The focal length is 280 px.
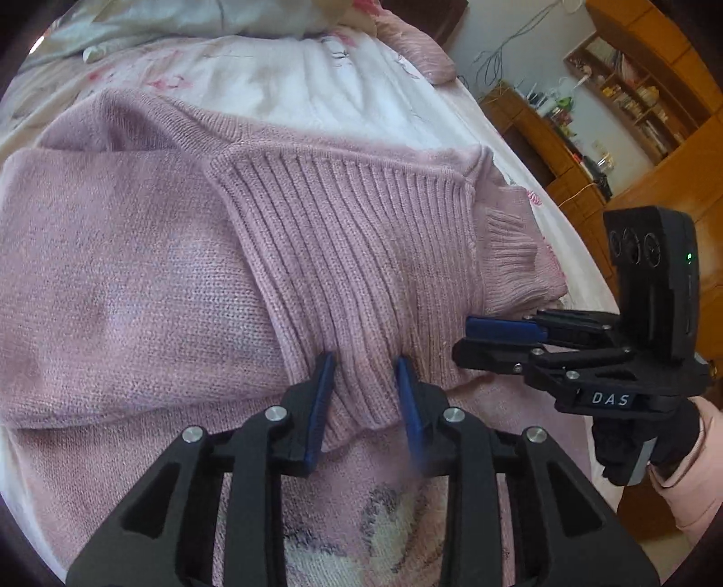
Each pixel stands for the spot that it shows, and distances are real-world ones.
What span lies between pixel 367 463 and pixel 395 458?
1.4 centimetres

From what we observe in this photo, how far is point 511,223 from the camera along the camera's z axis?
0.231 meters

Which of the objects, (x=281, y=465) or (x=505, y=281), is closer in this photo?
(x=281, y=465)

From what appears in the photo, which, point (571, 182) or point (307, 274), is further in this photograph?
point (571, 182)

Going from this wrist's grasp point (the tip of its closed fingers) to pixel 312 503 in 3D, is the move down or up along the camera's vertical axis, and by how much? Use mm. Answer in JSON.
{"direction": "down", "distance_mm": 46}

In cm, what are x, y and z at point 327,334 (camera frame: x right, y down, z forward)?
(-1.5, 1.7, 11.2)

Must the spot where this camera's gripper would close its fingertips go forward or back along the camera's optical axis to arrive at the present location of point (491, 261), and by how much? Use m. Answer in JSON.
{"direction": "forward", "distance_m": 0.069}

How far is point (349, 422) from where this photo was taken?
104 millimetres

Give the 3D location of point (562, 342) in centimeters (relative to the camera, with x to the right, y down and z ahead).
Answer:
(10.8, 2.6, 12.0)

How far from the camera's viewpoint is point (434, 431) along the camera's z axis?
0.074 meters

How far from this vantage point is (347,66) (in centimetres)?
30.5

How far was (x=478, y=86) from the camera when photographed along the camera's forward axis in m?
1.413

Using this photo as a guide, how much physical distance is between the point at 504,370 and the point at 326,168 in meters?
0.137

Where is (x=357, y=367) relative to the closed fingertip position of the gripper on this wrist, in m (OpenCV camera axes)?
(-0.003, -0.005, -0.021)

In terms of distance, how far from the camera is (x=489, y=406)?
144 millimetres

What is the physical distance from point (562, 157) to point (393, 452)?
1879mm

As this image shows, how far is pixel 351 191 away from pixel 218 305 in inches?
3.34

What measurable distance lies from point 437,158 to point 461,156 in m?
0.031

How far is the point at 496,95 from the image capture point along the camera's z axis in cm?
143.2

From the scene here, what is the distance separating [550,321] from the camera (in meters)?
0.126

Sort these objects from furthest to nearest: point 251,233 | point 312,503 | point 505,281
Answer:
point 505,281
point 251,233
point 312,503

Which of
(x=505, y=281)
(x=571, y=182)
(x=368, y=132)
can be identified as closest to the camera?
(x=505, y=281)

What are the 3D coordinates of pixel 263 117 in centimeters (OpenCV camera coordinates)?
(-7.9, -13.9, 17.3)

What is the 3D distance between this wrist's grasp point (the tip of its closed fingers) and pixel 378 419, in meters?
0.030

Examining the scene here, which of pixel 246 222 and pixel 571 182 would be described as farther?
pixel 571 182

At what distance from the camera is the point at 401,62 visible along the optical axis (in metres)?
0.502

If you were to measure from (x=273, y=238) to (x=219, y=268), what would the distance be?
27 millimetres
